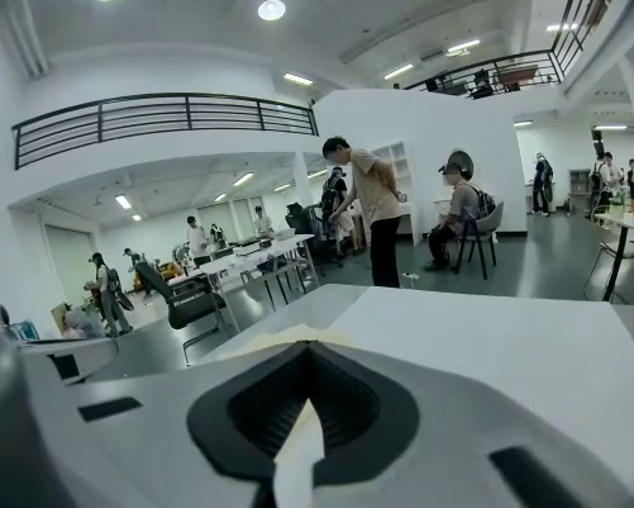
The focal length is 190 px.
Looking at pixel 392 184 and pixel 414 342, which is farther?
pixel 392 184

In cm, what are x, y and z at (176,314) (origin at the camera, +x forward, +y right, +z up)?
(133.4, -116.2, -51.9)

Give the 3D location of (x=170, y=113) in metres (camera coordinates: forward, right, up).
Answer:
(2.264, -2.490, 2.386)

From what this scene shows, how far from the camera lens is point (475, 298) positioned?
1.433 ft

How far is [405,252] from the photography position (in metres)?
3.067

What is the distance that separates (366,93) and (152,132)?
4123 millimetres

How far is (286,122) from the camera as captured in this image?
4.041 meters

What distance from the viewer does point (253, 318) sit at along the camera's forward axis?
6.889 feet

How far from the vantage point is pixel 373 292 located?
0.631 metres

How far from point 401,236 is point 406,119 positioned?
7.729ft

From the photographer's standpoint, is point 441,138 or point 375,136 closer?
point 441,138

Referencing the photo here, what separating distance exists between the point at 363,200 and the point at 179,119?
3.494 m

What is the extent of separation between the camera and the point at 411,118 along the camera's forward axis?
112.93 inches

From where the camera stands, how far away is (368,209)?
62.75 inches

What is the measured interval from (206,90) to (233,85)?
662 mm

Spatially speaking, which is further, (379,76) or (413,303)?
(379,76)

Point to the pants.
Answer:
(280,338)

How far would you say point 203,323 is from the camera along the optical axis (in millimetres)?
2331
